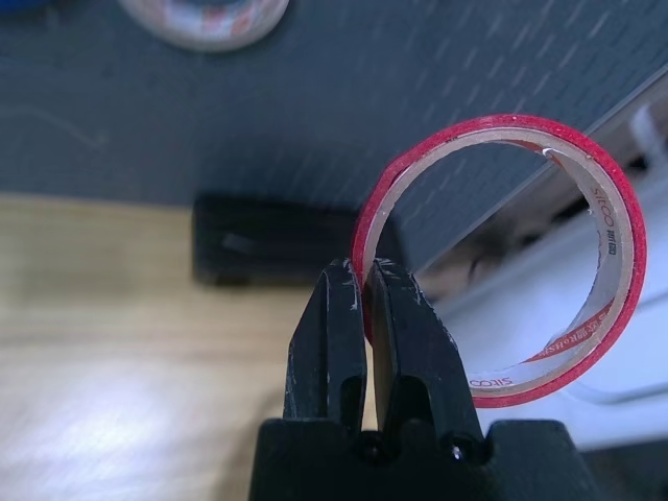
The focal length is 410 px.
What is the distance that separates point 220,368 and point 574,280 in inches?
19.53

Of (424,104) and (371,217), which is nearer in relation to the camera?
(371,217)

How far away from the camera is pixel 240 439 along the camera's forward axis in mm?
323

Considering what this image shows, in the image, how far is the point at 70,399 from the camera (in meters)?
0.288

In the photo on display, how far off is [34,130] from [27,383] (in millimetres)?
171

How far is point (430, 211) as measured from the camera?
45.7 centimetres

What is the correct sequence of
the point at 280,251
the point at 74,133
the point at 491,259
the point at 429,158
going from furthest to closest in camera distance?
the point at 491,259 > the point at 280,251 > the point at 74,133 > the point at 429,158

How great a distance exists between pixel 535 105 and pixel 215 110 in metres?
0.255

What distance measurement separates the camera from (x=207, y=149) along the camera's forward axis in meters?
0.316

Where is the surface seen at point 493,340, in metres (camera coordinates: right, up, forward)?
(0.286, -0.158, 0.720)

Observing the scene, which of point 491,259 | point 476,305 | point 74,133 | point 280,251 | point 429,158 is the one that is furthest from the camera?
point 491,259

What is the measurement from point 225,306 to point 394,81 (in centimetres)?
23.0

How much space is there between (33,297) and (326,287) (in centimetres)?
29.6

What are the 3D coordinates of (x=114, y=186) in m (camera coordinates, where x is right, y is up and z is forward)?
(-0.173, 0.051, 0.333)

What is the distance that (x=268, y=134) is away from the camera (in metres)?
0.314

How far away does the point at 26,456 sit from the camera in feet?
0.866

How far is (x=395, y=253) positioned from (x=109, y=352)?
0.274 meters

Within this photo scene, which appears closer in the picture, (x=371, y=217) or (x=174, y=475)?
(x=371, y=217)

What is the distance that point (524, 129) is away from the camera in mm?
120

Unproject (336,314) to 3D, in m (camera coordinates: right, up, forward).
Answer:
(0.002, -0.015, 0.097)

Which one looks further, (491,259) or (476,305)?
(491,259)

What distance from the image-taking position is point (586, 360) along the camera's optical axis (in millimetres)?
135

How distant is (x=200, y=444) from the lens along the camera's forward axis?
0.309 m
